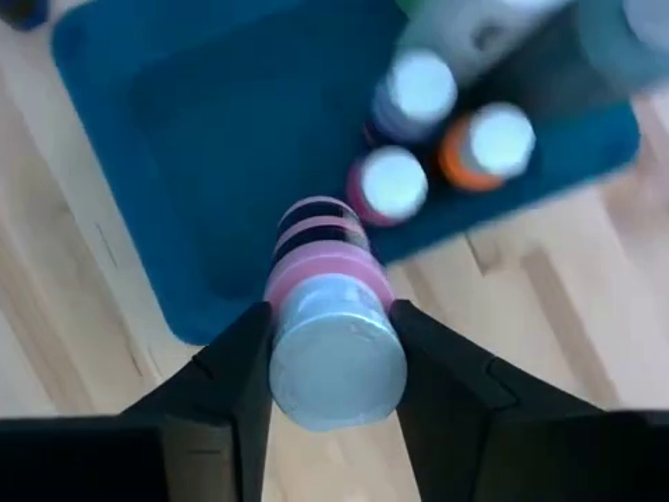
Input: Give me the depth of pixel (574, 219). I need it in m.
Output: 0.304
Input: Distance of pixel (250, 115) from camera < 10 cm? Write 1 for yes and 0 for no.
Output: 0
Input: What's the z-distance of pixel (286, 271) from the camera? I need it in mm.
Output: 106
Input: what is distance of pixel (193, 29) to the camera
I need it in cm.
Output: 27.1
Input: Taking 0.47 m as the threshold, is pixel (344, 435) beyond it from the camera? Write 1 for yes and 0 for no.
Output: 0
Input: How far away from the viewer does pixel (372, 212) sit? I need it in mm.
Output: 201
